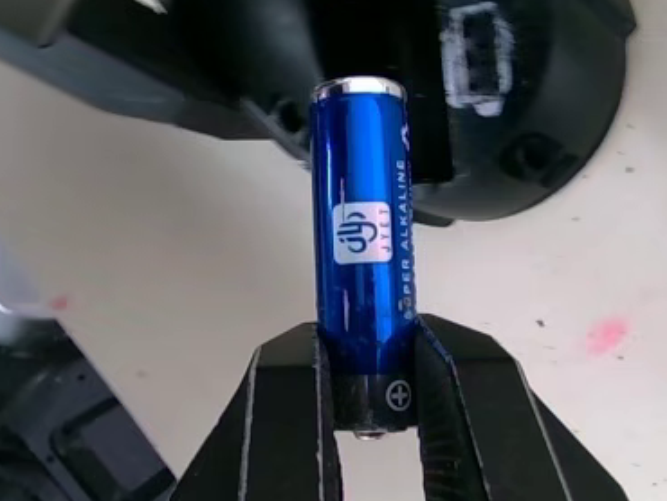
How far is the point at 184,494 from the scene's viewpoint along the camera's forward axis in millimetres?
64

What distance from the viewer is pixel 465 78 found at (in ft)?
0.36

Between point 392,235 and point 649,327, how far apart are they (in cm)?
6.1

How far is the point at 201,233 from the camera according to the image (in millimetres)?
173

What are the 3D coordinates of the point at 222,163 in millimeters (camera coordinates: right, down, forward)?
(-26, -20, 164)

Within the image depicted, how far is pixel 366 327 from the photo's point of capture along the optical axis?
0.311ft

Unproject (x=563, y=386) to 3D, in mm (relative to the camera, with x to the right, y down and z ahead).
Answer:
(46, 27, 141)

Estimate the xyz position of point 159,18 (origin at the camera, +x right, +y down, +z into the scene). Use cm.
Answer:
(-3.1, -4.1, 12.6)

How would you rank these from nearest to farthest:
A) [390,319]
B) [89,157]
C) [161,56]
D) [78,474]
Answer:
[390,319]
[161,56]
[89,157]
[78,474]

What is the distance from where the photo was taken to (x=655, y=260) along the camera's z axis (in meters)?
0.13

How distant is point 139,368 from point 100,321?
0.02m

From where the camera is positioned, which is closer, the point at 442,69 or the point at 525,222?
the point at 442,69

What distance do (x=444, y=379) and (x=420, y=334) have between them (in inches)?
0.58

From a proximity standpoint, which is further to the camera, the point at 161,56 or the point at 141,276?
the point at 141,276

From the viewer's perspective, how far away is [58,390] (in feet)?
1.18

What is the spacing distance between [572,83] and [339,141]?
0.04 meters

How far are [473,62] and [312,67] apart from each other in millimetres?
26

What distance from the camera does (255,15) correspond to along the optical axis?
0.384 ft

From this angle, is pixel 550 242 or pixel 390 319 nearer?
pixel 390 319

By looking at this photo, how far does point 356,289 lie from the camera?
9.6cm

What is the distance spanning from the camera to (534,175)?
119 mm

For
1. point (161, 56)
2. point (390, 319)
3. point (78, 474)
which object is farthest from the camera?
point (78, 474)

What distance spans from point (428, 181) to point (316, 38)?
30 mm
